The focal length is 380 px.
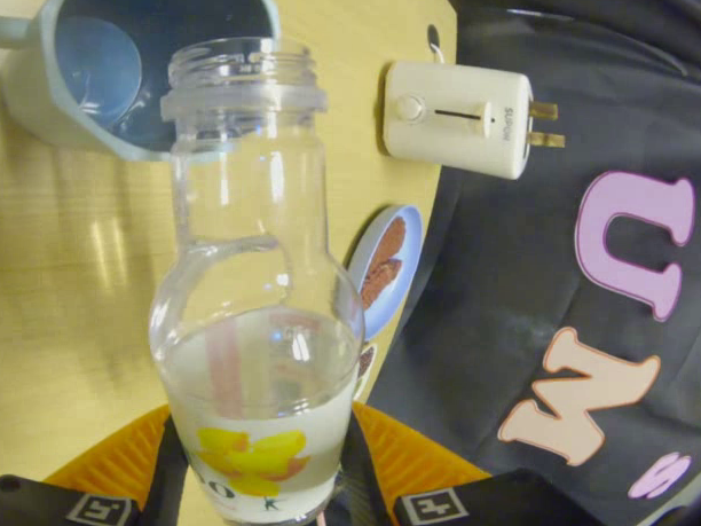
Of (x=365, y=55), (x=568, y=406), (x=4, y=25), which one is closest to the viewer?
(x=4, y=25)

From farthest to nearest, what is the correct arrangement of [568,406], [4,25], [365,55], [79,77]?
[568,406] > [365,55] > [79,77] > [4,25]

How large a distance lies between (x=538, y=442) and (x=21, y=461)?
977 mm

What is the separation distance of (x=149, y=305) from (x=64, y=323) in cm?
6.7

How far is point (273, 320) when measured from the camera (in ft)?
0.292

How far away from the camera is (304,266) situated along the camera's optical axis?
3.64 inches

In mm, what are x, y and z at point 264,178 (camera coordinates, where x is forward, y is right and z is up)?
(82, -19, 22)

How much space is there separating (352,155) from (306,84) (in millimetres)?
332

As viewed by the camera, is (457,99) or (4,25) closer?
(4,25)

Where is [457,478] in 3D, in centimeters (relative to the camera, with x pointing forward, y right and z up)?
(9.0, 3.5, -7.1)

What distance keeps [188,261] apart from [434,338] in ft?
2.896

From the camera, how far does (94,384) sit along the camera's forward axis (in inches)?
8.60

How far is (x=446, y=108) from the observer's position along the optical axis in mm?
379

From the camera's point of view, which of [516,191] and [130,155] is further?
[516,191]

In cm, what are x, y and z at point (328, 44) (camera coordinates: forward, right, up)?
(30.9, -0.9, 24.4)

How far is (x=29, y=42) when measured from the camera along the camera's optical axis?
5.8cm

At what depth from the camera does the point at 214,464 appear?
98mm

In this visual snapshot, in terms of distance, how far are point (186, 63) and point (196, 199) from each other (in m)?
0.041

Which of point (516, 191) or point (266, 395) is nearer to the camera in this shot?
point (266, 395)

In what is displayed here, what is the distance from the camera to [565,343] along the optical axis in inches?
29.20

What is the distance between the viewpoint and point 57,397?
0.192 m

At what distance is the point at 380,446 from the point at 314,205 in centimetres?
9.0

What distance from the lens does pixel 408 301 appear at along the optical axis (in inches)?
37.16
